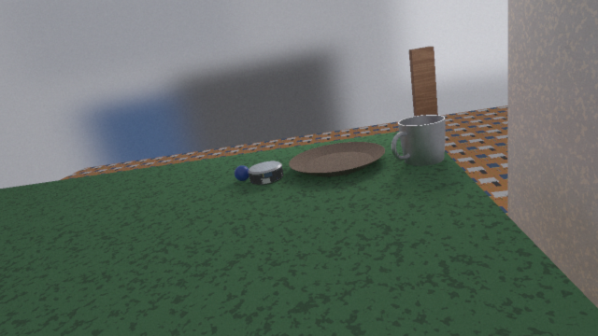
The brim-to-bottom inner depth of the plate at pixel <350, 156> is 19 mm.
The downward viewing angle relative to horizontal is 18 deg.
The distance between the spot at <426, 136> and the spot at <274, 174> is 353 mm.
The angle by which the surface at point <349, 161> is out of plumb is 89 deg.
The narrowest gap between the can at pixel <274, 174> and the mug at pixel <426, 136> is 266 mm.
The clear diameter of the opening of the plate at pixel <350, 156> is 237 mm.
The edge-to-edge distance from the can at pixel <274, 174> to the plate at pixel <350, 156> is 18 mm.
